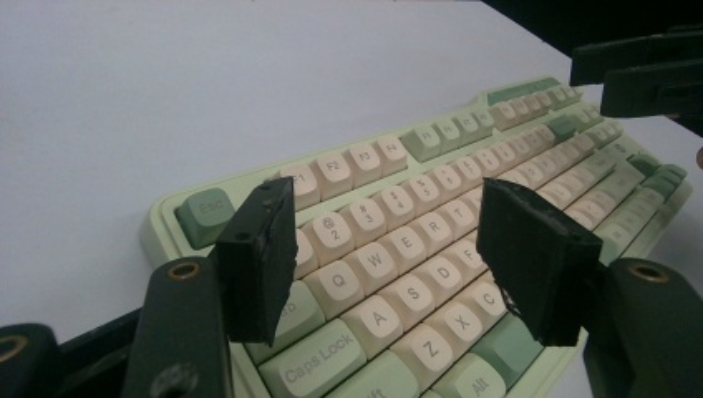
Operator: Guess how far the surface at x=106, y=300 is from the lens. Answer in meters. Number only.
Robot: 0.136
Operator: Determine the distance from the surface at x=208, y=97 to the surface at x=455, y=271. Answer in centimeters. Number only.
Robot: 18.5
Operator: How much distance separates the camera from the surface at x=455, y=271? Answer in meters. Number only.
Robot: 0.152
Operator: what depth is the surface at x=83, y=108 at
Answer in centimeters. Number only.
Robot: 19.7
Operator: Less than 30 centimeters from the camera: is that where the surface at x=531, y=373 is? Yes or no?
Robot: yes
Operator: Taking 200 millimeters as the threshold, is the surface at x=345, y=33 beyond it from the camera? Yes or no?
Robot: yes
